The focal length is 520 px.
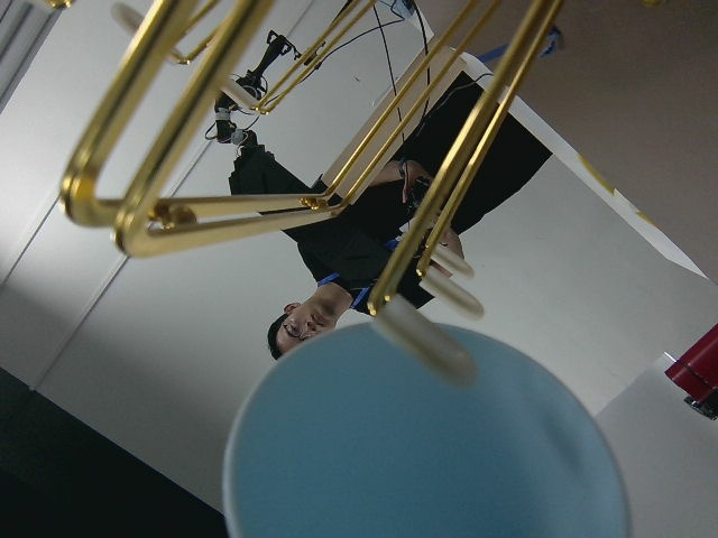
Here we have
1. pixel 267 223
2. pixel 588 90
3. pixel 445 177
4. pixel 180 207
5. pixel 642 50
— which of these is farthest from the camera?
pixel 588 90

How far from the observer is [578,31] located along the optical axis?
0.320m

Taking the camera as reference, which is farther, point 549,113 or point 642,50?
point 549,113

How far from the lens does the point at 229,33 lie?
0.343 ft

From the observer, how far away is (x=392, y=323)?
0.135 meters

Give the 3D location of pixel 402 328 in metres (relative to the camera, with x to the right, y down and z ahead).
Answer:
(0.011, 0.015, 0.135)

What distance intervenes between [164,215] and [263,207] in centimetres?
7.1

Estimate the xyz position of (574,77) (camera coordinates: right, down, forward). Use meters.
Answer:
(0.161, -0.146, 0.390)

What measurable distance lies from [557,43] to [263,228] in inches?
11.56

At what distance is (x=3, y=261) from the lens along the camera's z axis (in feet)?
8.167

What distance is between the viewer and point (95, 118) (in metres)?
0.086

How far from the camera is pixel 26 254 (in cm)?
248.8

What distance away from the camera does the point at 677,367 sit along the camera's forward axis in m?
0.789

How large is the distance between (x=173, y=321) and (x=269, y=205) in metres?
2.602

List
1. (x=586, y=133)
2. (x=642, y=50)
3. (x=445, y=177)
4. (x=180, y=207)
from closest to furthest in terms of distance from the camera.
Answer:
1. (x=180, y=207)
2. (x=445, y=177)
3. (x=642, y=50)
4. (x=586, y=133)

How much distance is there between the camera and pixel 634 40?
0.280 metres

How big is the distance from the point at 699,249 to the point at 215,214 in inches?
22.41

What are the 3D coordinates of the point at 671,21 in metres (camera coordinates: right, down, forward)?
(0.144, -0.116, 0.240)

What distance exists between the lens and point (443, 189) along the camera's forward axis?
7.68 inches

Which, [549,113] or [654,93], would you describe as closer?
[654,93]

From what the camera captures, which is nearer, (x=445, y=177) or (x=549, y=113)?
(x=445, y=177)

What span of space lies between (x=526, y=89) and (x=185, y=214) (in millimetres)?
476

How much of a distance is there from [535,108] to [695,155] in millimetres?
226
